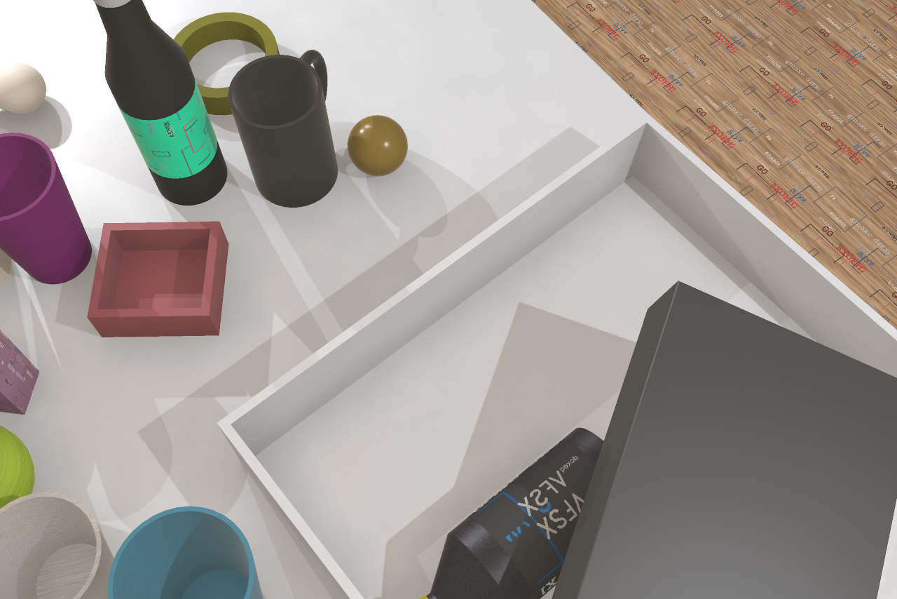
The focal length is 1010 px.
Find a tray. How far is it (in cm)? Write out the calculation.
Pixel: (159, 279)
Opposite edges: (94, 279), (224, 279)
Size in the image = 224 − 94 = 130 px
Physical size ≈ 9.7 cm
Distance from the camera = focal length × physical size ÷ size in the image = 1010 × 9.7 ÷ 130 = 75.4 cm
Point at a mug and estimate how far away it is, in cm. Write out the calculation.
Pixel: (293, 147)
Opposite edges: (273, 54), (294, 207)
Size in the image = √((294 − 273)² + (207 − 54)²) = 154 px
Physical size ≈ 12.5 cm
Distance from the camera = focal length × physical size ÷ size in the image = 1010 × 12.5 ÷ 154 = 82.0 cm
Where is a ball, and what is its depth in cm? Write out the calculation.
Pixel: (377, 145)
Opposite edges: (347, 145), (407, 145)
Size in the image = 407 − 347 = 60 px
Physical size ≈ 4.8 cm
Distance from the camera = focal length × physical size ÷ size in the image = 1010 × 4.8 ÷ 60 = 80.8 cm
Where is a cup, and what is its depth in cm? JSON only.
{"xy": [45, 222], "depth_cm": 73.3}
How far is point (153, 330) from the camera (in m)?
0.776
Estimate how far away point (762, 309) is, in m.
0.786
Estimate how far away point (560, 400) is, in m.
0.754
